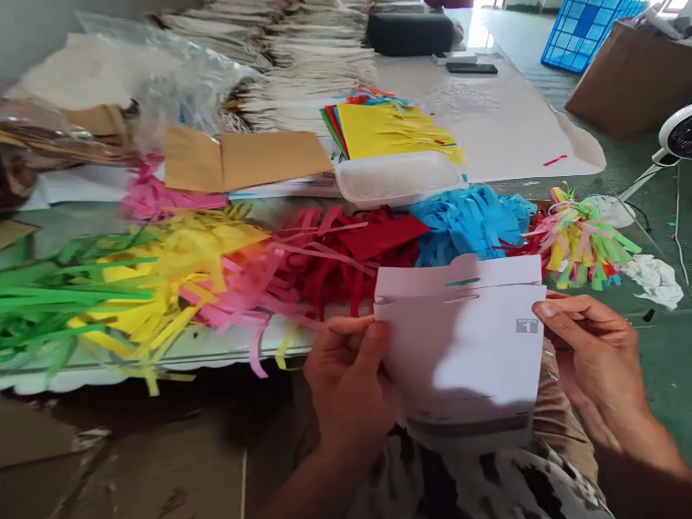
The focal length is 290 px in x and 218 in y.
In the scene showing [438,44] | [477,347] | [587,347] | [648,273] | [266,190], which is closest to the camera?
[587,347]

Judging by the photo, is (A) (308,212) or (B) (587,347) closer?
(B) (587,347)

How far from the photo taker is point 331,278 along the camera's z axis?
40.2cm

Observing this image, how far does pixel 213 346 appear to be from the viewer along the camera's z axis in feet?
1.408

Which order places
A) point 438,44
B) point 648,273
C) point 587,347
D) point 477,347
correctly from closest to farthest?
1. point 587,347
2. point 477,347
3. point 648,273
4. point 438,44

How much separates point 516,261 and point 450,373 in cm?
16.1

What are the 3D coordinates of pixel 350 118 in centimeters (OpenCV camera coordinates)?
(0.3, -31.3, 48.0)

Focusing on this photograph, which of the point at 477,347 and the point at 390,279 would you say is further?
the point at 477,347

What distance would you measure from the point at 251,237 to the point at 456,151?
0.426 metres

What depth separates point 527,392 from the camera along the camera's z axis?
0.273 meters

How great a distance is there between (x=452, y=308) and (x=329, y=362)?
0.117 metres

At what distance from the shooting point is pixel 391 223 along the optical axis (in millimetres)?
430

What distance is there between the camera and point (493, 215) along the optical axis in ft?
1.296

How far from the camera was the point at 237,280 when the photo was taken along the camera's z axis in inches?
16.80

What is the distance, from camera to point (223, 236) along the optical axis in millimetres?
448

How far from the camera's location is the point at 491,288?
228mm

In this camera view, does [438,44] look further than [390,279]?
Yes

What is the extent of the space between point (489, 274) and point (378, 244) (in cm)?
20.7

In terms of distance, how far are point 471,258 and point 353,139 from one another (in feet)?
1.336

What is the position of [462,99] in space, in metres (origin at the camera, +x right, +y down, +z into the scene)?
(0.284, -0.550, 0.649)

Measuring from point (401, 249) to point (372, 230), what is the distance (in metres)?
0.058

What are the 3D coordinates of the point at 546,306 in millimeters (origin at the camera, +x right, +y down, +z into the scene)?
(171, 57, 219)

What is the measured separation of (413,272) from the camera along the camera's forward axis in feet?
0.734
